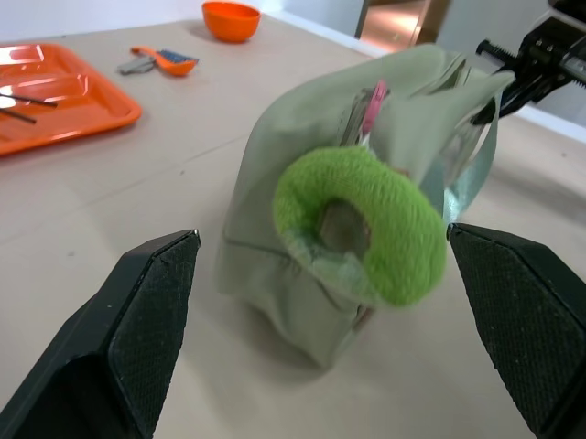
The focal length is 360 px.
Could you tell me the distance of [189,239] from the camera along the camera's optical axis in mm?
98

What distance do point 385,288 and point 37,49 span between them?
21.29 inches

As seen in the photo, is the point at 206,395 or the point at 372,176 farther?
the point at 206,395

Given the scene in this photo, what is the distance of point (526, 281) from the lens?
0.071 metres

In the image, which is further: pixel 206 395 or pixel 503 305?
pixel 206 395

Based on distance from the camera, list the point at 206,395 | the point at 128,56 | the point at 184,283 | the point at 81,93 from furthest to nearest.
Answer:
the point at 128,56 → the point at 81,93 → the point at 206,395 → the point at 184,283

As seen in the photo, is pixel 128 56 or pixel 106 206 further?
pixel 128 56

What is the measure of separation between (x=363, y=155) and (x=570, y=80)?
0.258 m

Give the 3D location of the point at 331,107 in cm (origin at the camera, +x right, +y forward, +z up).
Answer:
(1.6, 16.6, 5.2)

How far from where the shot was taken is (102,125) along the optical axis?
1.179 feet

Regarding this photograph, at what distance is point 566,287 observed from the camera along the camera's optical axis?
0.064 metres

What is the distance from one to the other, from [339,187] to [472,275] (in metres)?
0.060

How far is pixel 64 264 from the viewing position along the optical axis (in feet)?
0.827

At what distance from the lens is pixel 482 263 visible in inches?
3.41

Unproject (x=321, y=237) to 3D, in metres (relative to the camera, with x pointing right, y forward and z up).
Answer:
(0.011, 0.157, -0.007)

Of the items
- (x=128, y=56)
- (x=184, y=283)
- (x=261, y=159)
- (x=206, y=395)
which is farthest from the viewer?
(x=128, y=56)

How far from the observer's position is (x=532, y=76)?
29.6cm

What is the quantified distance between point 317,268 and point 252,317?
11.0cm

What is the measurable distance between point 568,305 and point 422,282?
0.202 feet

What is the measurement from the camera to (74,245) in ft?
0.869

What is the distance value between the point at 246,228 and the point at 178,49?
520mm

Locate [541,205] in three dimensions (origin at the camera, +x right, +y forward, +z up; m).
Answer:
(0.283, 0.417, 0.019)

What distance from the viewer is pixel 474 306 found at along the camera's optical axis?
0.091 metres
